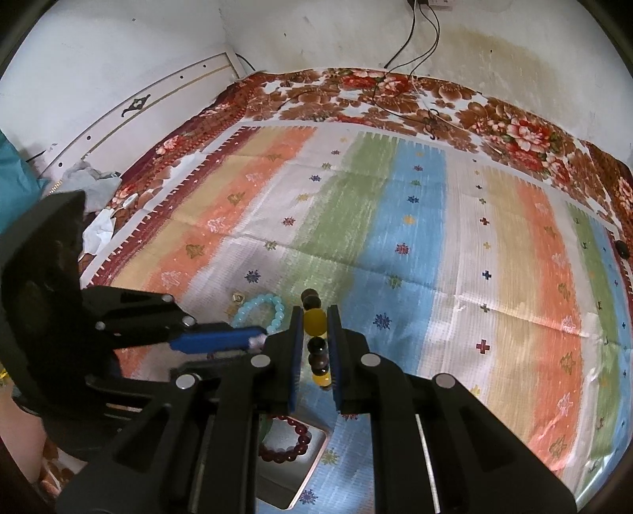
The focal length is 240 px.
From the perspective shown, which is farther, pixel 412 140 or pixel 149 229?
pixel 412 140

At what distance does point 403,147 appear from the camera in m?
0.52

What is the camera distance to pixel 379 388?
0.209ft

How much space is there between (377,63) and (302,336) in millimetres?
1092

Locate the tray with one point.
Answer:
(304,466)

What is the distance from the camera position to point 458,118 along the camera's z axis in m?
0.61

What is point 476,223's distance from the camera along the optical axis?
0.36 metres

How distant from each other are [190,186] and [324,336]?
0.55 m

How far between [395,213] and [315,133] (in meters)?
0.35

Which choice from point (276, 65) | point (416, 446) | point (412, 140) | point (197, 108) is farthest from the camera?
point (276, 65)

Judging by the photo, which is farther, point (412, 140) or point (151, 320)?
point (412, 140)

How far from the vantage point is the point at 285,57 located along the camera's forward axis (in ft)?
2.86

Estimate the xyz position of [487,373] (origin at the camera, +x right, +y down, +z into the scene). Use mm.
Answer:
(216, 149, 224)

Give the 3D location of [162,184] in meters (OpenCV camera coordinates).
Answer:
(-0.419, -0.194, 0.547)

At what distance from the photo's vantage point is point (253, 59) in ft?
3.05

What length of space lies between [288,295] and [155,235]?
33.1 centimetres

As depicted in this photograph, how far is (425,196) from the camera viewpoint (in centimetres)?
41.6

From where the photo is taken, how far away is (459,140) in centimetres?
54.5
